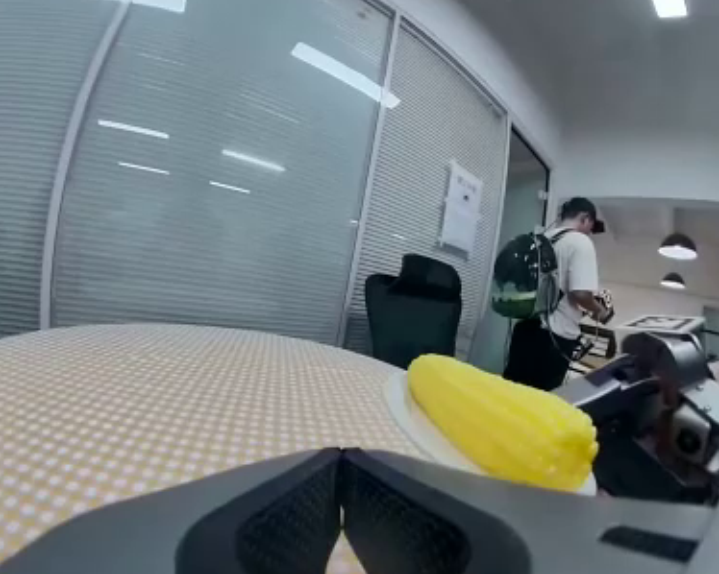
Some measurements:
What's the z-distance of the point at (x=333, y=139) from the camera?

1.132 m

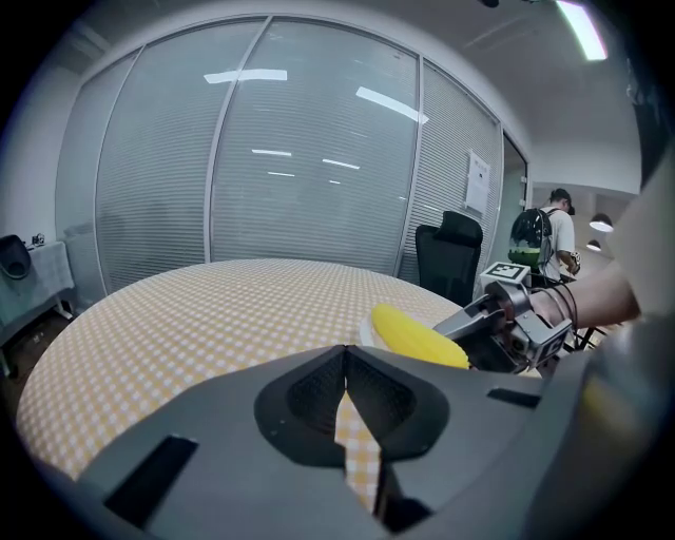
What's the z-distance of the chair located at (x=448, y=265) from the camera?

0.819 m

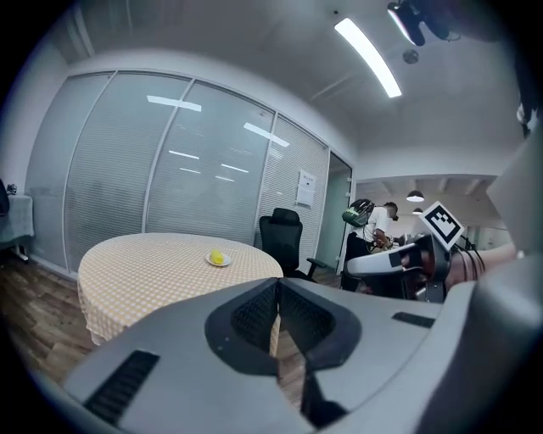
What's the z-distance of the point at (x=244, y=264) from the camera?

0.626 m

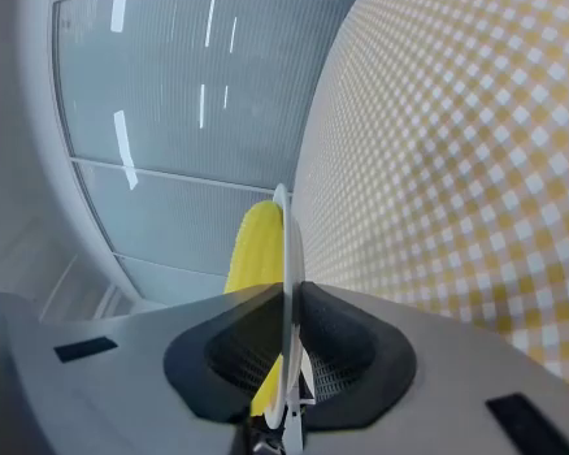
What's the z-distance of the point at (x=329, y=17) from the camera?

0.538 m

